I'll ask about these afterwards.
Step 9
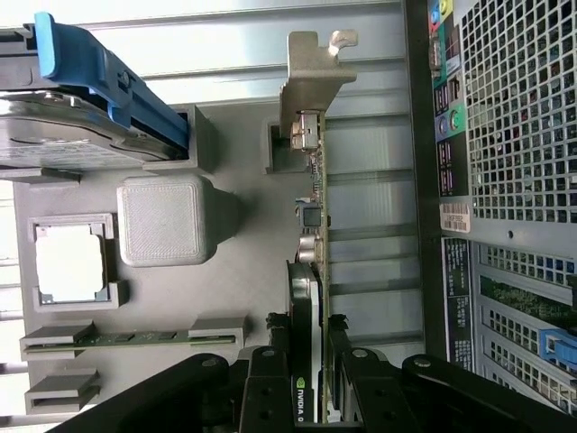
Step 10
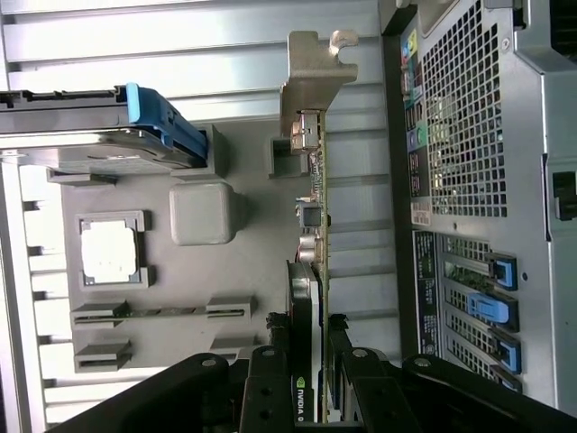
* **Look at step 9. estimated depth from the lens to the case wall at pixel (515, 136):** 0.162 metres
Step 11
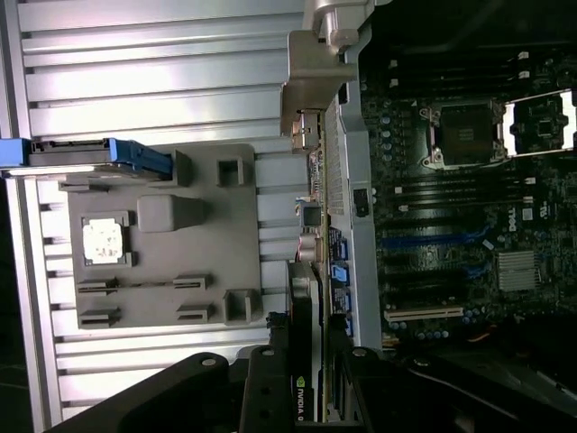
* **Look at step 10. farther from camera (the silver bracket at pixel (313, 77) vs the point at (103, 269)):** the point at (103, 269)
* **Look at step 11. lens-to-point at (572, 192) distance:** 0.402 metres
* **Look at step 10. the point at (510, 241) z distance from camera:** 0.169 metres
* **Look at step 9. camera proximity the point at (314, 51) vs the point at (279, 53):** the point at (314, 51)
